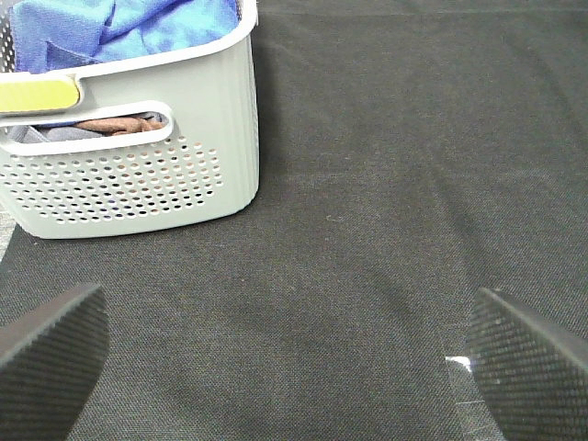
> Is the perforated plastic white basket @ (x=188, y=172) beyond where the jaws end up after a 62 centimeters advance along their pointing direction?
Nope.
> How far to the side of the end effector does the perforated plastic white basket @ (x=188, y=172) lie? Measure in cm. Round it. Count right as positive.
-8
